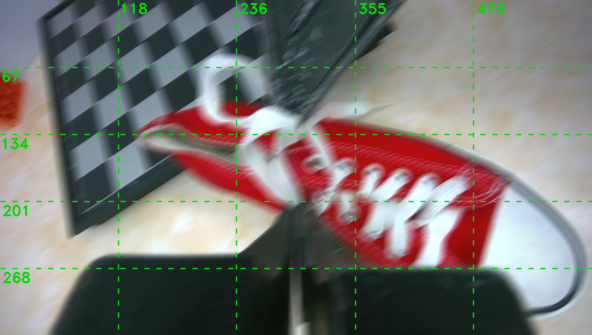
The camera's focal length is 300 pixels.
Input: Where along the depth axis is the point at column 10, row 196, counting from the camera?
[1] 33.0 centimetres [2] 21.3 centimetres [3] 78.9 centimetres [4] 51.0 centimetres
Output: 1
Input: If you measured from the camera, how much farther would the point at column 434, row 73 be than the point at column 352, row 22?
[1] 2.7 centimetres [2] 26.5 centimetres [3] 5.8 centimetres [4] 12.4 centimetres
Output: 4
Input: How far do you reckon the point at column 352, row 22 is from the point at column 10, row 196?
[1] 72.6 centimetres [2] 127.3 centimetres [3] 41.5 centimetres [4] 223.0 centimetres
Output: 3
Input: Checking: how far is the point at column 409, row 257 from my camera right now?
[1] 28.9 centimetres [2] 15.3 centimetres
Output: 2
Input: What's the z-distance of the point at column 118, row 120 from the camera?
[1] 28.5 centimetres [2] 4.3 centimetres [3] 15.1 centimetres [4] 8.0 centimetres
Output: 1
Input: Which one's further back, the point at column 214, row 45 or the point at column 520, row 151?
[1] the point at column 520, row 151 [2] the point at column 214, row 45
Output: 2
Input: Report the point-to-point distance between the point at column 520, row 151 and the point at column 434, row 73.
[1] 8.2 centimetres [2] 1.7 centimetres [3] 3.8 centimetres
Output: 1
